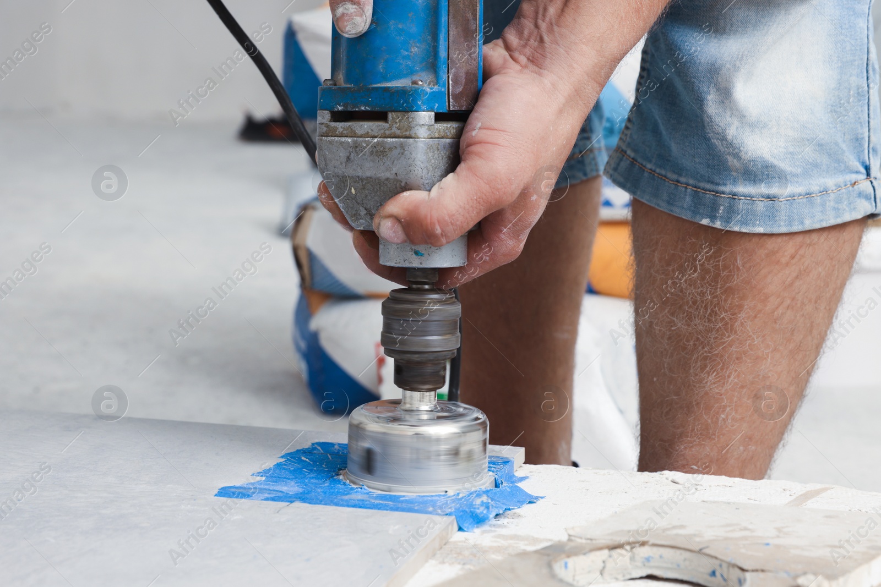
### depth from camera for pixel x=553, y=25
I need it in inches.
25.3 inches

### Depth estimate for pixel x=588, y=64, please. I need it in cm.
64.2 centimetres

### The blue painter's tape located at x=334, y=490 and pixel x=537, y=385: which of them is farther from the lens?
pixel x=537, y=385

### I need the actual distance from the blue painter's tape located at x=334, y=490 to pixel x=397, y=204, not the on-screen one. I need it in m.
0.149 metres

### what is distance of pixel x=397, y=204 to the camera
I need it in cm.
58.9 centimetres

